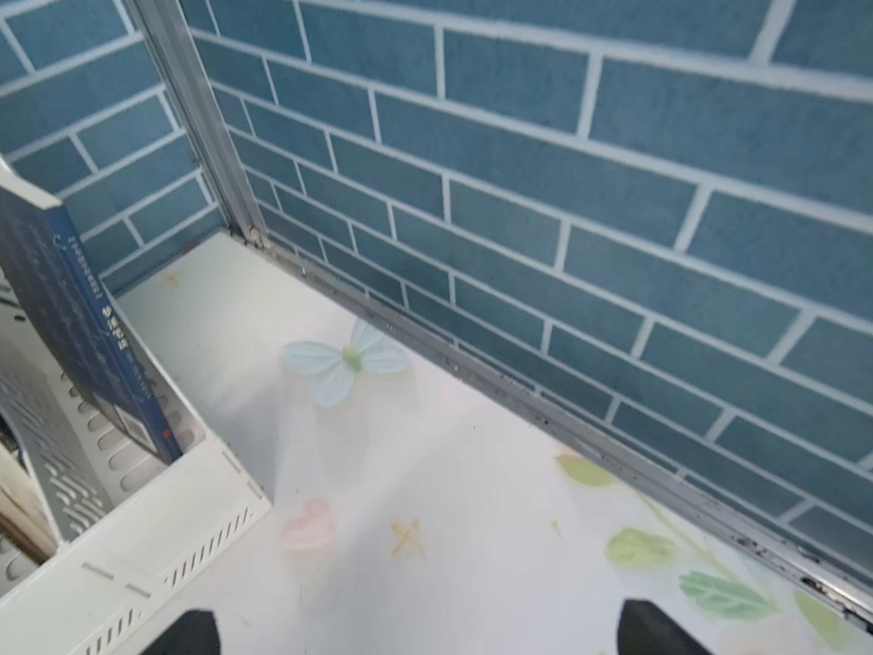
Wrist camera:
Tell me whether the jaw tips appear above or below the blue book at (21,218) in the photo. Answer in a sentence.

In the photo, the jaw tips are below the blue book at (21,218).

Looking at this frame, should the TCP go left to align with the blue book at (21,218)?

yes

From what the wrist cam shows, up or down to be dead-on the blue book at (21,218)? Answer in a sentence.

In the wrist camera frame, the gripper points at the blue book at (21,218) by going up.

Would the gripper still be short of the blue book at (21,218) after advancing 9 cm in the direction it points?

yes

